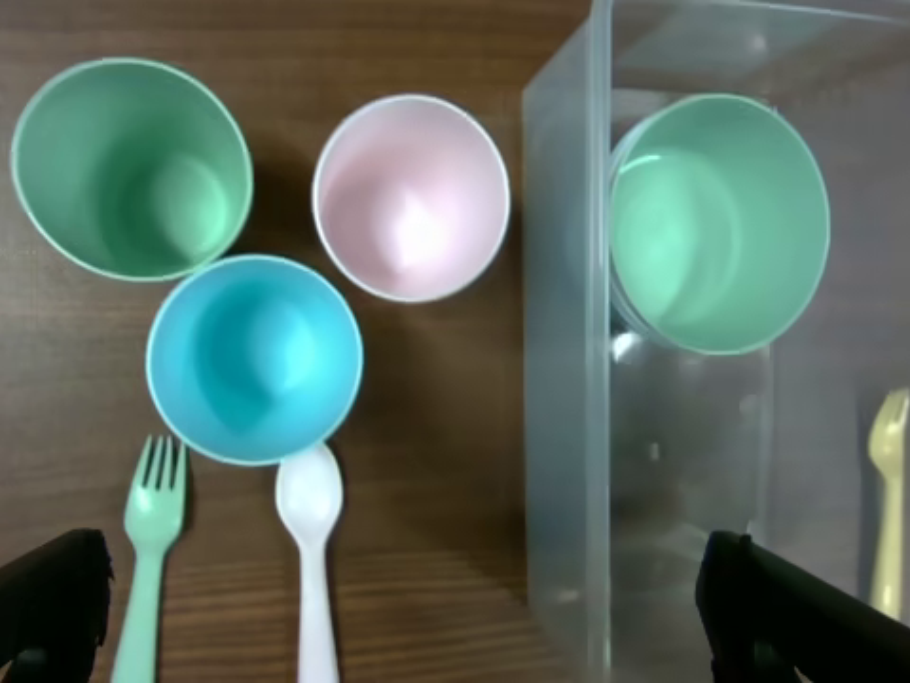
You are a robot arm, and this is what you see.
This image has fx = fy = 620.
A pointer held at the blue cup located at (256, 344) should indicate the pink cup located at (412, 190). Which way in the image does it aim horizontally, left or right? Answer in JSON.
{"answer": "right"}
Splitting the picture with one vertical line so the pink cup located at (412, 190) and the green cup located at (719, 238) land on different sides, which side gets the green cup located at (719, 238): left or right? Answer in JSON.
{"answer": "right"}
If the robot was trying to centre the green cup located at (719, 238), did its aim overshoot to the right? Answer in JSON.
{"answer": "no"}
